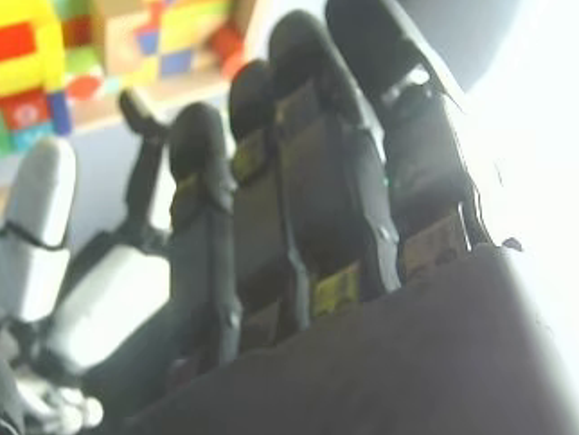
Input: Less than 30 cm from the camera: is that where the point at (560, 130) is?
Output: no
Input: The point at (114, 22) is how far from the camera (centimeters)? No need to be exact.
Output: 32 cm
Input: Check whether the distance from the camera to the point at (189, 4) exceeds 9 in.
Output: yes
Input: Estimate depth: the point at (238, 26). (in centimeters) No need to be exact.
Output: 42 cm
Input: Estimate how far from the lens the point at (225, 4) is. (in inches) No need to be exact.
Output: 16 in
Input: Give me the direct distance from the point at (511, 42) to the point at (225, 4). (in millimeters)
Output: 235 mm
